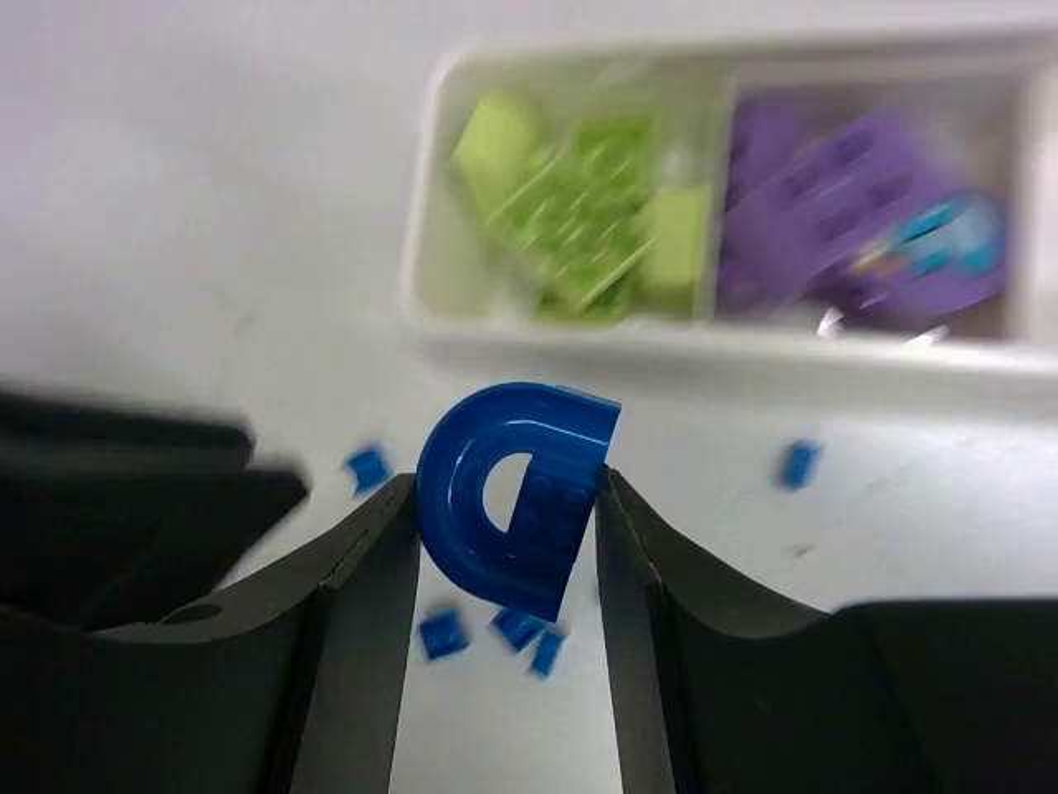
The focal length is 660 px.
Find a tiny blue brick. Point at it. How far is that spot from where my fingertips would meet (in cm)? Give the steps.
Where the fingertips would meet: pixel (509, 486), depth ≈ 14.9 cm
Tiny blue brick: pixel (442, 632), depth ≈ 25.9 cm
Forward = object depth − fingertip depth = 25.9 − 14.9 = 11.0 cm
Right of the fingertips ≈ -3.1 cm
Down from the fingertips ≈ 7.2 cm
Straight-line distance = √(forward² + right² + down²) = √(11.0² + (-3.1)² + 7.2²) = 13.5 cm
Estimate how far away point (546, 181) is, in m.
0.225
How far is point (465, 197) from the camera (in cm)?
23.7
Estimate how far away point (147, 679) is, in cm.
4.6
